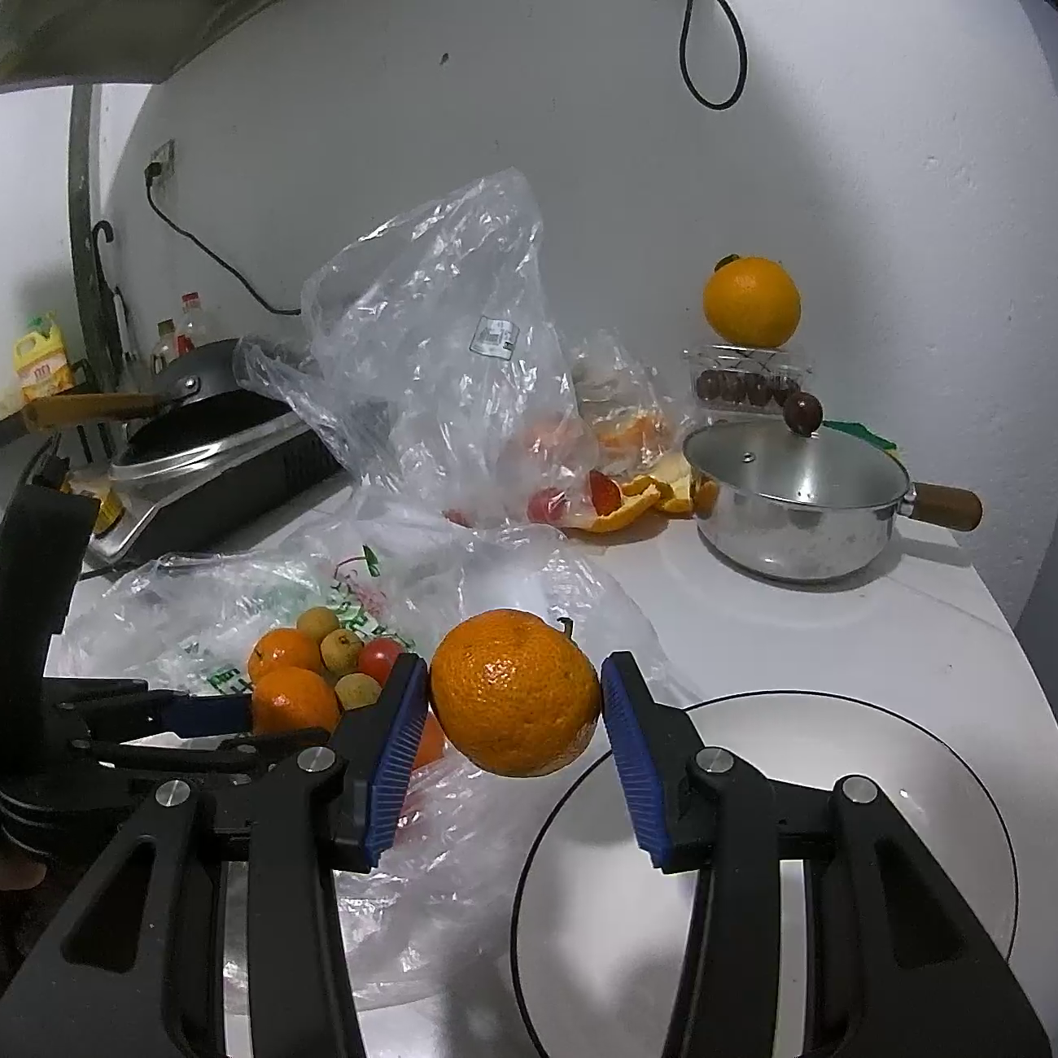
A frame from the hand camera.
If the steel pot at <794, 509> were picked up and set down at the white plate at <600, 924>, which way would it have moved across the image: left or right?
left

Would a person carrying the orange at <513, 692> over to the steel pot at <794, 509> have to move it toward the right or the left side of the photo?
right

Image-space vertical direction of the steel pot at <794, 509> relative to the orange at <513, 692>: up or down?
up

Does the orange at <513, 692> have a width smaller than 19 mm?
nope

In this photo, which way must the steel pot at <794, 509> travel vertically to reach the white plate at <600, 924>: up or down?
down

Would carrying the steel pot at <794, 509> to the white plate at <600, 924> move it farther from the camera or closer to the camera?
closer

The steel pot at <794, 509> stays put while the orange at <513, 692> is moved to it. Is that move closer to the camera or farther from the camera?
farther

